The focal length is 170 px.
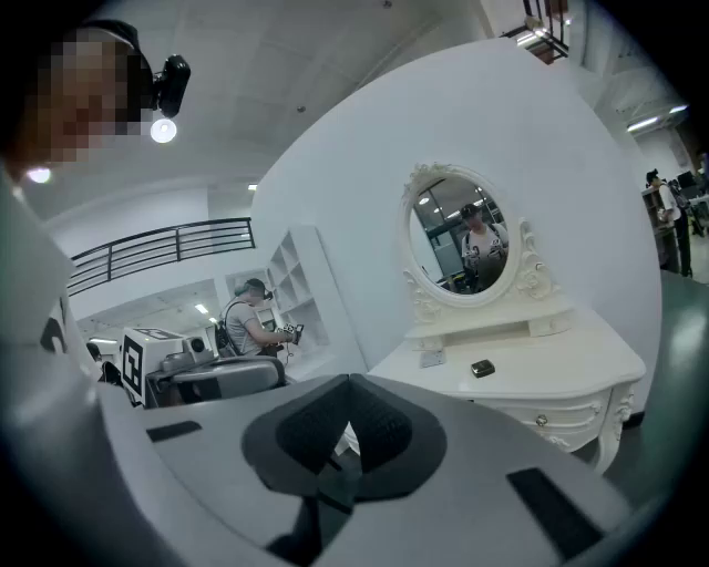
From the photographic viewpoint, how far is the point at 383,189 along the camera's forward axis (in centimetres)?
90.2

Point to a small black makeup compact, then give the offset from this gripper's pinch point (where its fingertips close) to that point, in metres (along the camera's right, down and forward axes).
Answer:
(481, 369), offset (0.414, 0.203, 0.317)

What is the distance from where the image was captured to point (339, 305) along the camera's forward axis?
1.392 meters

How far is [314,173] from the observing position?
1307 millimetres

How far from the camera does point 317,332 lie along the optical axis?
1.749 m

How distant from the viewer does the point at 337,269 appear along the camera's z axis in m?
1.360

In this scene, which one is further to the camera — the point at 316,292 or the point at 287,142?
the point at 287,142

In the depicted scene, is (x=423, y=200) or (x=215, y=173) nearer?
(x=423, y=200)

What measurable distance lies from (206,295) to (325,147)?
117.57 inches

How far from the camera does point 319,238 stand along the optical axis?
4.719 feet

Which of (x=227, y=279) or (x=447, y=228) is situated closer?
(x=447, y=228)

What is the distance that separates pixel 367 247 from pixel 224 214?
3.402m

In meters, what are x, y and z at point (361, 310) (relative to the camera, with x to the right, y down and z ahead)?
(0.067, 0.169, 1.266)

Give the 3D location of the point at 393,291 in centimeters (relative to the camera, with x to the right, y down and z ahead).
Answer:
(25.5, 2.1, 102.6)

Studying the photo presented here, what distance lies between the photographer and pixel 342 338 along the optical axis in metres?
1.330

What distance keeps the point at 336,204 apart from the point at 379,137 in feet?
1.824

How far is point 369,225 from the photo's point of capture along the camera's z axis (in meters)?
1.038

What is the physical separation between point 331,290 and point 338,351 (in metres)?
0.497
